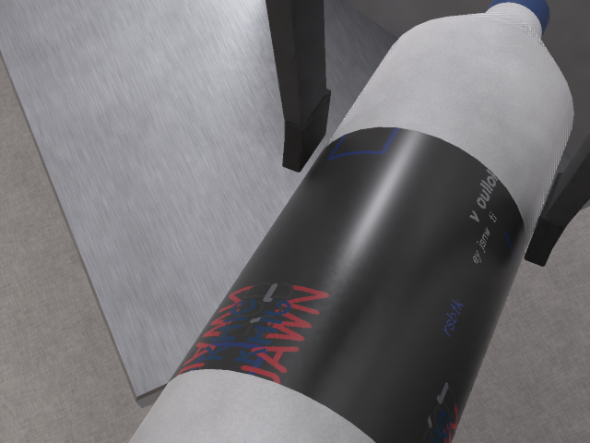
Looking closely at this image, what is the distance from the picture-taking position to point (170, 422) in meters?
0.24

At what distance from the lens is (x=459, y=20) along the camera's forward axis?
363 mm

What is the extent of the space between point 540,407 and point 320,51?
975 mm

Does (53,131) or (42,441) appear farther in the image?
(42,441)

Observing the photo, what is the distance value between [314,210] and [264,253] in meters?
0.02

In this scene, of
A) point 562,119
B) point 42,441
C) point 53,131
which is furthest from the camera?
point 42,441

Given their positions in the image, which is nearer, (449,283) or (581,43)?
(449,283)

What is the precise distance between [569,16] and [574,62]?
38mm

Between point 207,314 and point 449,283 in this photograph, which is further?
point 207,314

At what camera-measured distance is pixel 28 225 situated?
50.47 inches

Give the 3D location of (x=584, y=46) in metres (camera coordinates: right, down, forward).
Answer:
(0.174, -0.105, 0.533)

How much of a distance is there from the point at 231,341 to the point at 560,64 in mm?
380

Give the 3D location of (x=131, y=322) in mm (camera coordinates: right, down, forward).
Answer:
(-108, 67, 586)

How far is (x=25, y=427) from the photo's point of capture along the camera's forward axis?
1.18 m

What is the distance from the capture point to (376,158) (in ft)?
1.00

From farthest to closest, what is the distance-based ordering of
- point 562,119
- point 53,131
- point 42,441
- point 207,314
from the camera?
point 42,441
point 53,131
point 207,314
point 562,119

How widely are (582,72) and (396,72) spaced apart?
25.0 centimetres

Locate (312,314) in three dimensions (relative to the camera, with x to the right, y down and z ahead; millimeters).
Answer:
(5, 27, 258)

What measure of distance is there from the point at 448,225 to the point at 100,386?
985 mm

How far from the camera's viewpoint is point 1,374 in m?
1.20

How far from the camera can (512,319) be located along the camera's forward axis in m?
1.23

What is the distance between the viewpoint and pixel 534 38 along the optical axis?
1.213 feet

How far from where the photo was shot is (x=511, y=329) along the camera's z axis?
4.018 feet
